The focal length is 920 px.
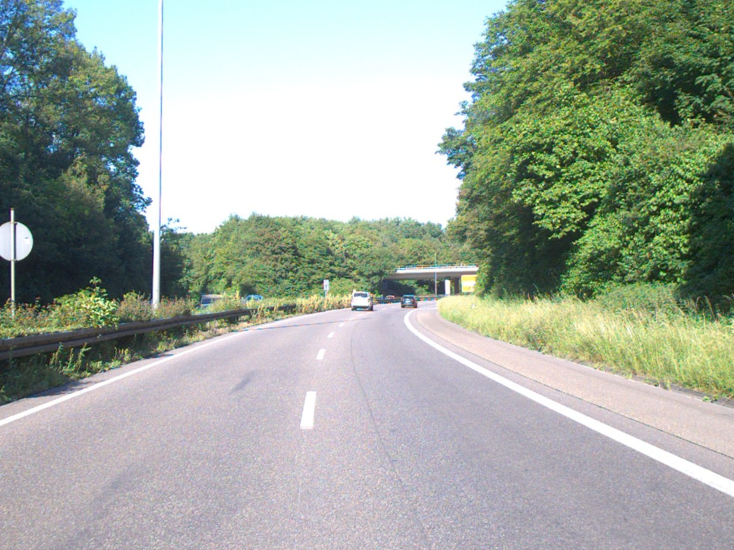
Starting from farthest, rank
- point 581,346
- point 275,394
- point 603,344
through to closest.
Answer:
point 581,346, point 603,344, point 275,394

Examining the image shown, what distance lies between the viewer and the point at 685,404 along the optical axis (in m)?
13.9

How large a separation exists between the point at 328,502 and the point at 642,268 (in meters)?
24.3

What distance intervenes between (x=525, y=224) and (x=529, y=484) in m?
36.2

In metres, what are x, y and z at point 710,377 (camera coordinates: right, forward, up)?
(5.83, 15.55, -1.66)

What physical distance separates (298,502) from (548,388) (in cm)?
1013

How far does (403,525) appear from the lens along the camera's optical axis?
628 centimetres

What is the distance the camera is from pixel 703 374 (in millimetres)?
15803

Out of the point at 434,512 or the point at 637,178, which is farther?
the point at 637,178

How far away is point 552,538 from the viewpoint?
19.3ft

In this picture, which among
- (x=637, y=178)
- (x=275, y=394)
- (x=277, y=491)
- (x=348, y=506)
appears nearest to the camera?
(x=348, y=506)

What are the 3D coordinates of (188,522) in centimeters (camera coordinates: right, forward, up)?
(-121, 618, -160)

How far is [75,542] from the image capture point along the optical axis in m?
5.54

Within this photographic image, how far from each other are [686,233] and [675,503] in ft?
69.1

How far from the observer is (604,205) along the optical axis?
36.2 metres

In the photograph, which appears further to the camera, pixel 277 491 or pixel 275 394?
pixel 275 394

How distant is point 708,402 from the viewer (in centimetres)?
1459

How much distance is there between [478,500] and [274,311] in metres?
47.9

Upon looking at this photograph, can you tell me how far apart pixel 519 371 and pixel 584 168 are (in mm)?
18628

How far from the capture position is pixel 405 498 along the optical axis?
708cm

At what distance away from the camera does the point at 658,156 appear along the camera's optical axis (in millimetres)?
28868

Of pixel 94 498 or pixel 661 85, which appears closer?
pixel 94 498

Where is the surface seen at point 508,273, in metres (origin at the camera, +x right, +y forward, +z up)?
(9.84, 63.69, 0.15)
